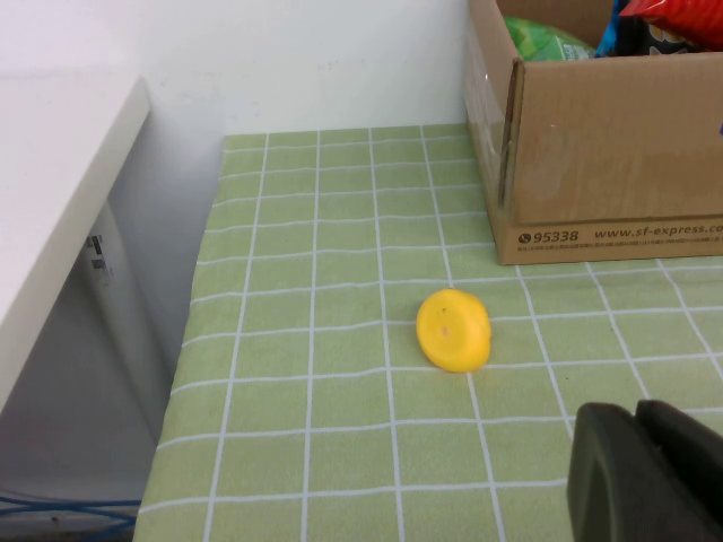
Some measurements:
- Please work out how wide the yellow duck is.
A. 6.4 cm
B. 4.2 cm
C. 2.8 cm
- B.
